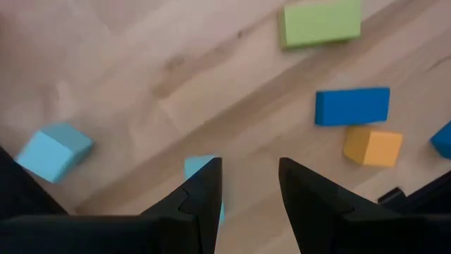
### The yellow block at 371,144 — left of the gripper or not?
no

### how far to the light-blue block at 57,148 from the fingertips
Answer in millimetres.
139

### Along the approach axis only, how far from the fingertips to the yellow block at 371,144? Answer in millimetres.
73

